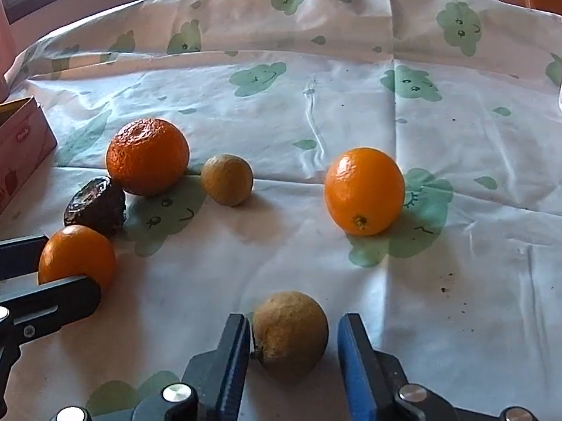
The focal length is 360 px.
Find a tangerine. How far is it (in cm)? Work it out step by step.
Location: (366, 192)
Endpoints: (364, 147), (364, 235)
Size in pixels = 235 - 147 = 88 px
Physical size ≈ 3.8 cm
Depth = focal length · physical size / size in pixels = 360 · 3.8 / 88 = 15.5 cm
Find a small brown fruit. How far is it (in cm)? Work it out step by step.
Location: (291, 324)
Endpoints: (253, 337), (328, 337)
Size in pixels = 328 - 253 = 75 px
Physical size ≈ 2.3 cm
Depth = focal length · physical size / size in pixels = 360 · 2.3 / 75 = 11.0 cm
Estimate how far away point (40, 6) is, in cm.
83.6
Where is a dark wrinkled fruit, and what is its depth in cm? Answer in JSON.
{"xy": [99, 205], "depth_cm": 15.7}
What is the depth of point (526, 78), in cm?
26.2
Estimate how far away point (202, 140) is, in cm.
22.2
